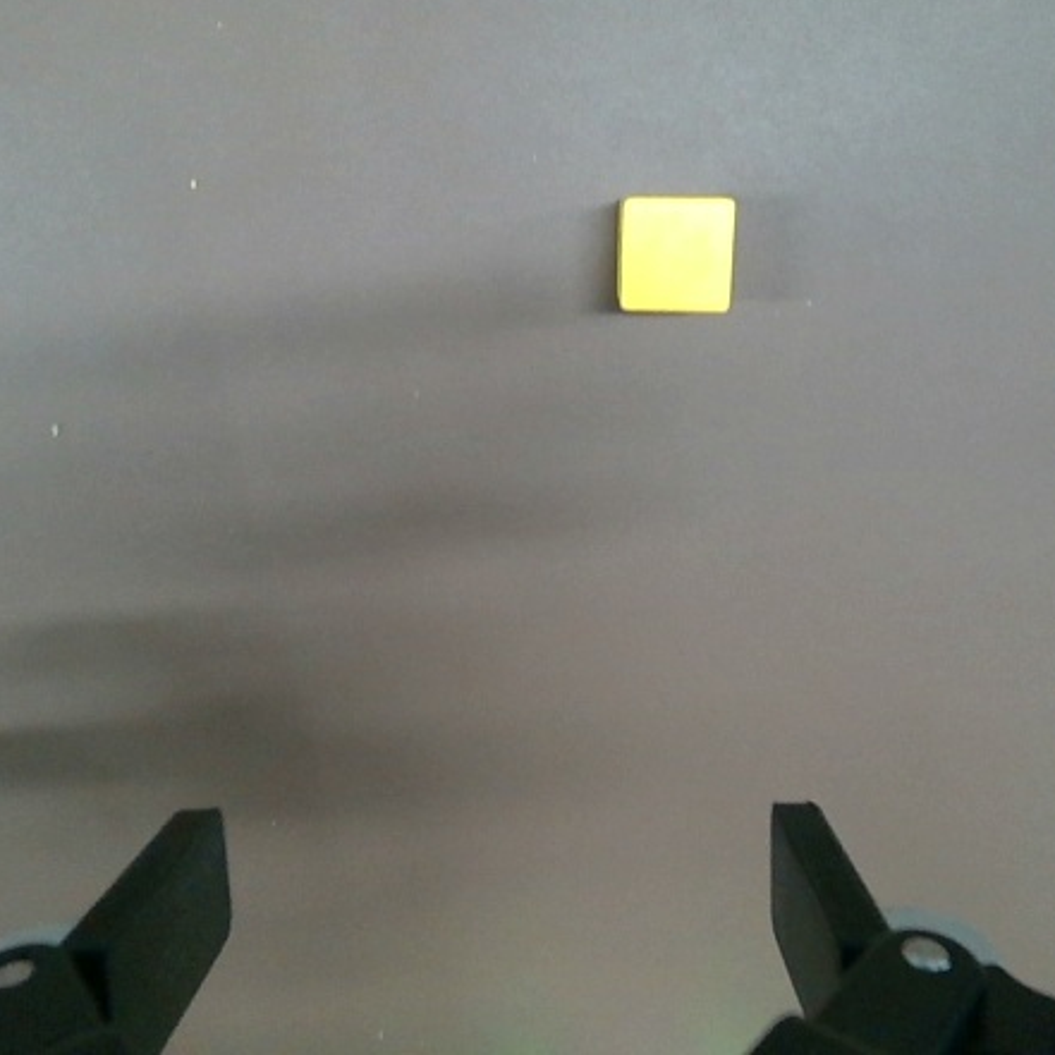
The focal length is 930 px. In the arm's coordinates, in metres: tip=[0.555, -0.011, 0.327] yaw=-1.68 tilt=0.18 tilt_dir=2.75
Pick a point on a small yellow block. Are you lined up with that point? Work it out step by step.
Small yellow block: pixel (675, 240)
Where the gripper would land: (566, 412)
Offset right in the image ≈ 0.052 m
Offset up in the image ≈ 0.088 m
Image right, in the arm's axes = (cos(yaw), sin(yaw)) = (cos(-1.68), sin(-1.68)) = (-0.109, -0.994)
Image up, in the arm's axes = (-sin(yaw), cos(yaw)) = (0.994, -0.109)
Move = offset right × image right + offset up × image up = 0.052 × (-0.109, -0.994) + 0.088 × (0.994, -0.109) = (0.082, -0.061) m
Target = tip + move = (0.555, -0.011) + (0.082, -0.061) = (0.637, -0.072) m
Distance to move = √(0.082² + (-0.061)²) = 0.102 m
Lined up (within 0.02 m)? 0.102 ≥ 0.02, so no
